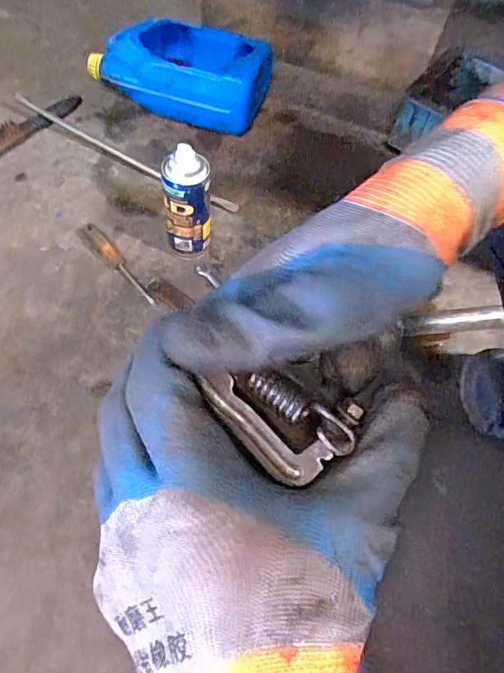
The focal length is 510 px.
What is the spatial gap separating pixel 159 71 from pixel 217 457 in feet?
2.76

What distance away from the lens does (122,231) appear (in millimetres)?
788

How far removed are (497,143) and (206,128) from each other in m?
0.82

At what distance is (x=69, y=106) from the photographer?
901mm

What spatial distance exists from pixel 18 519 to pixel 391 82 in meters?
1.01

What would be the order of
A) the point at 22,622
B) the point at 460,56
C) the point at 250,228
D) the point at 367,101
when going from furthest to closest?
the point at 367,101 > the point at 460,56 > the point at 250,228 > the point at 22,622

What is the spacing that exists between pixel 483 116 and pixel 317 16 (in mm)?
972

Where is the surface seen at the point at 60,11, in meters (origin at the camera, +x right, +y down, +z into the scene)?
(-0.417, -0.708, 1.072)

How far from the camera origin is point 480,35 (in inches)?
47.87

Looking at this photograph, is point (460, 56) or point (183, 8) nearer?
point (460, 56)

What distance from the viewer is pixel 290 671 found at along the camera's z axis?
16.7 cm

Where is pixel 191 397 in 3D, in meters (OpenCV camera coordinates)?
(-0.022, 0.022, 0.188)

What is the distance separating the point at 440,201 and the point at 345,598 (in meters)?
0.14

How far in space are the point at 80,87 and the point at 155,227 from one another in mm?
436

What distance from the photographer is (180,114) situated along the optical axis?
913 mm

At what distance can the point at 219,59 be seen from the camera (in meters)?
0.95

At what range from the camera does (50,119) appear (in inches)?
34.31

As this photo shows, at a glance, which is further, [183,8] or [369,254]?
[183,8]

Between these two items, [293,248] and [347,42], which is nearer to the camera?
[293,248]

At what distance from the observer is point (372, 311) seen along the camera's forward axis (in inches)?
7.04

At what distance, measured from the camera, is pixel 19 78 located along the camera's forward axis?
987 millimetres

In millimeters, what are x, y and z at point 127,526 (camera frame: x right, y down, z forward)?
(-44, 66, 184)

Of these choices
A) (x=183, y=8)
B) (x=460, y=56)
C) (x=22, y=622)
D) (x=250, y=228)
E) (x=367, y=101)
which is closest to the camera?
(x=22, y=622)
